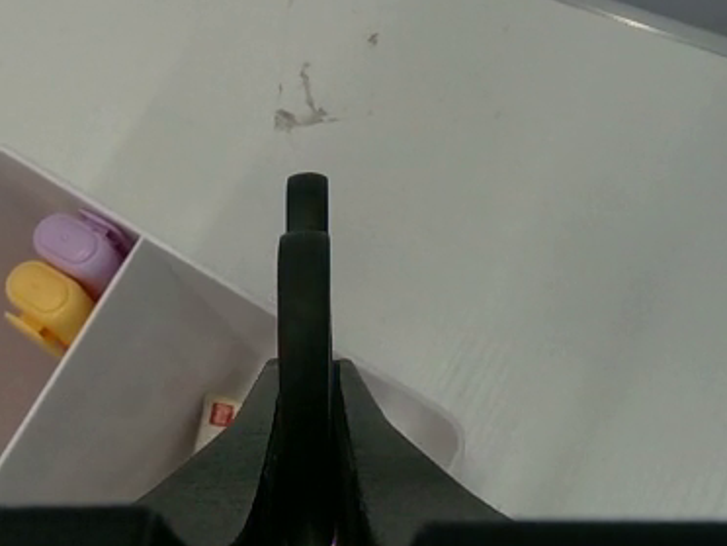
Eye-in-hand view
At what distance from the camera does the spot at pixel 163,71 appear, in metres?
0.363 metres
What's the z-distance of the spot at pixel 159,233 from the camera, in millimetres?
334 millimetres
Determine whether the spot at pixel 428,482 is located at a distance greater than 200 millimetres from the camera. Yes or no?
no
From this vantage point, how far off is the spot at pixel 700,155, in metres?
0.313 metres
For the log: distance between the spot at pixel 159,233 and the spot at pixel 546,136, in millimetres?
171 millimetres
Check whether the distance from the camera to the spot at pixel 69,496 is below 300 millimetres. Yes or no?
yes
